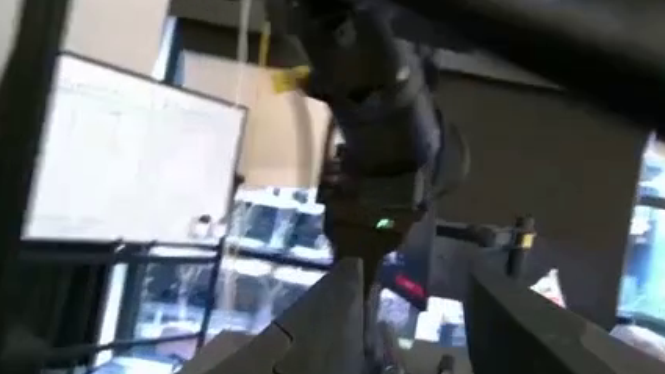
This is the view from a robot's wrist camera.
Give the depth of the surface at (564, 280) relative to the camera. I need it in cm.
315.8
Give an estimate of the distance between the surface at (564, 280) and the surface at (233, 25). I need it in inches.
105.4
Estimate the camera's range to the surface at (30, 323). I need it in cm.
250.0
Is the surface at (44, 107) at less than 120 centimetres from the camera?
Yes
